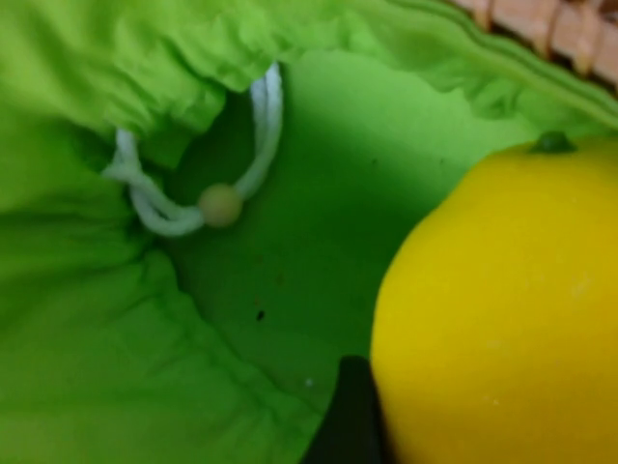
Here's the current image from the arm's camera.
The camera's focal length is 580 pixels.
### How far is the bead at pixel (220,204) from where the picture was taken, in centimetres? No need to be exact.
About 17 centimetres

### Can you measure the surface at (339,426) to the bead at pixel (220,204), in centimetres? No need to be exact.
About 10 centimetres

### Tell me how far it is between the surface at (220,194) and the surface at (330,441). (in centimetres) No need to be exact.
About 10 centimetres

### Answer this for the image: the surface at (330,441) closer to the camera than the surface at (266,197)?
Yes

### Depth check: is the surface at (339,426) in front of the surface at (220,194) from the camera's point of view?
Yes

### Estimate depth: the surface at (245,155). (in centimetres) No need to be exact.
About 18 centimetres

